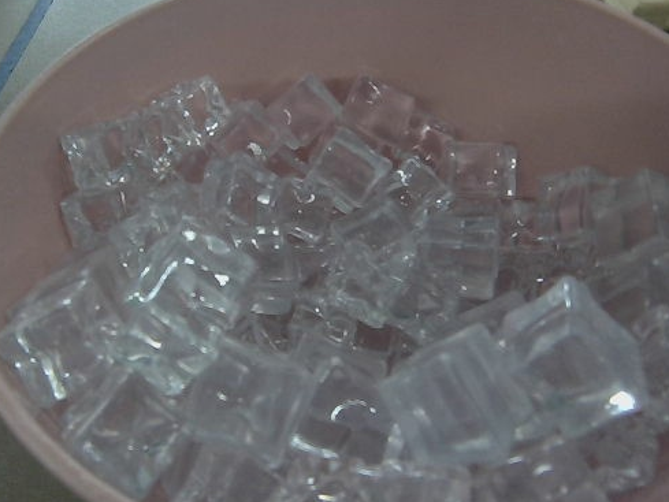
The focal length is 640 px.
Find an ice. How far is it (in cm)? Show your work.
Pixel: (122, 428)
Edges: (85, 395), (163, 469)
Size in the image = √((163 − 85)² + (469 − 395)²) = 108 px
Physical size ≈ 2.3 cm
Distance from the camera = focal length × physical size / size in the image = 640 × 2.3 / 108 = 13.6 cm
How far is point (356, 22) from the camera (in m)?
0.230
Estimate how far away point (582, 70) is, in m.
0.204
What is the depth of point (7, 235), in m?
0.165
